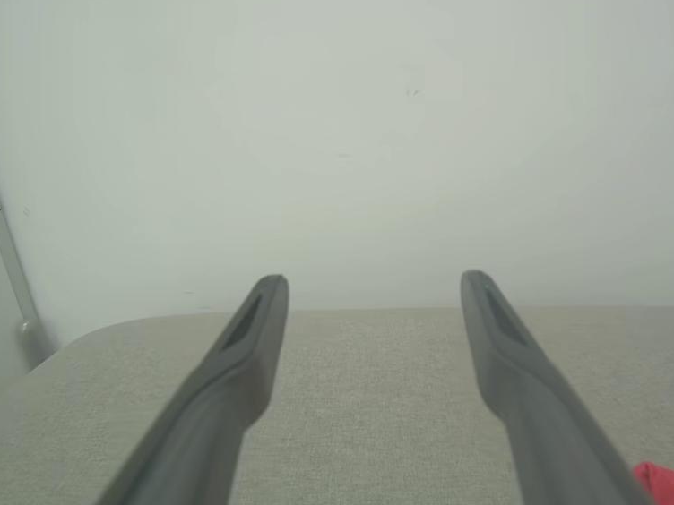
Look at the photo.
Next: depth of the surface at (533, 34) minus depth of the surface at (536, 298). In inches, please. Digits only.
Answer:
-5.1
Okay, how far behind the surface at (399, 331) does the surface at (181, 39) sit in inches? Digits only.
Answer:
6.9
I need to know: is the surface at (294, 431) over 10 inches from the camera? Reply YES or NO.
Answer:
YES
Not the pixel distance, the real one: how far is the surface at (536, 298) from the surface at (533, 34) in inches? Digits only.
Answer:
16.2
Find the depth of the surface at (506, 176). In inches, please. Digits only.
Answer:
25.8
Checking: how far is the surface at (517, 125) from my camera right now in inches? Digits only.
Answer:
24.7
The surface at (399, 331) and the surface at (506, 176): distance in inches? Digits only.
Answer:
13.2
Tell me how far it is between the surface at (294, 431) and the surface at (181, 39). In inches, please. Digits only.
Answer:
22.3
